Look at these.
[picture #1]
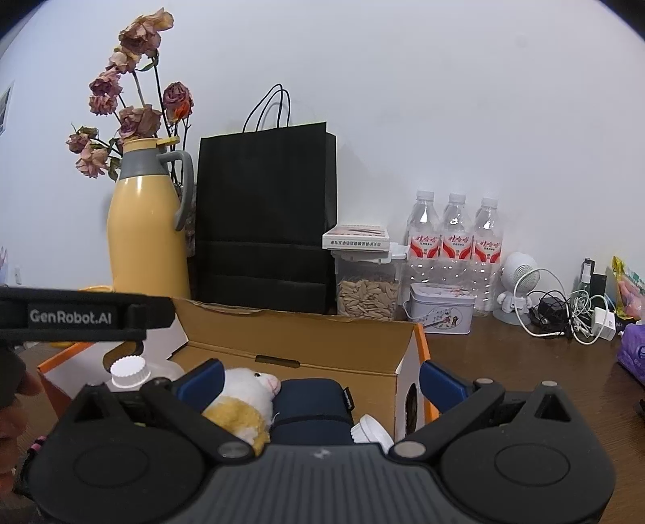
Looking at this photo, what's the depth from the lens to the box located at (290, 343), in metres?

Maybe 0.356 m.

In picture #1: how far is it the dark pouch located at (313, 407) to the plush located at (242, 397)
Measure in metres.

Best guess: 0.061 m.

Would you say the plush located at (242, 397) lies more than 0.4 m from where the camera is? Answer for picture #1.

No.

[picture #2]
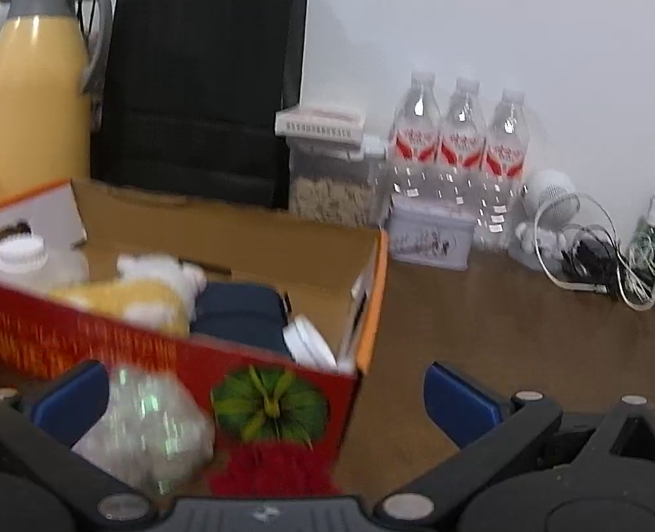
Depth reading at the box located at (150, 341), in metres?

Depth: 0.224 m.

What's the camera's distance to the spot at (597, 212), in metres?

Around 0.648 m.

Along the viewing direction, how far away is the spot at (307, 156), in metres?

It's 0.558 m away.

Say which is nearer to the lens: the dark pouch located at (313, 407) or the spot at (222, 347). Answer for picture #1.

Pretty sure it's the dark pouch located at (313, 407).

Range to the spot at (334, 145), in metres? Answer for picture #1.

That's 0.509 m.

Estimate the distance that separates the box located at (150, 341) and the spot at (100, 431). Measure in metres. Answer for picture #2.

0.053 m or so.

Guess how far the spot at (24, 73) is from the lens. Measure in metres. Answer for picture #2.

Approximately 0.427 m.

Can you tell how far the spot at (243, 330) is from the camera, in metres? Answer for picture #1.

Approximately 0.367 m.

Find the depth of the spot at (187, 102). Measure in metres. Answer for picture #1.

The spot at (187, 102) sits about 0.356 m away.

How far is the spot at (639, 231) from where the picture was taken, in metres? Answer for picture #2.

About 0.656 m from the camera.

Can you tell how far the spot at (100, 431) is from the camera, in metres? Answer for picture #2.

Roughly 0.189 m from the viewpoint.

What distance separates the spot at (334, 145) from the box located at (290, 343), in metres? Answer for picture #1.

Just about 0.370 m.

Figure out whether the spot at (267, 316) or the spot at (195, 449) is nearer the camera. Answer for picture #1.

The closer one is the spot at (195, 449).

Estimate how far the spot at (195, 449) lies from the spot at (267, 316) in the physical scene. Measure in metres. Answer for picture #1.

About 0.303 m, straight-line.

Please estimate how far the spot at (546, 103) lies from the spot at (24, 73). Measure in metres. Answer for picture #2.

I'd say 0.675 m.

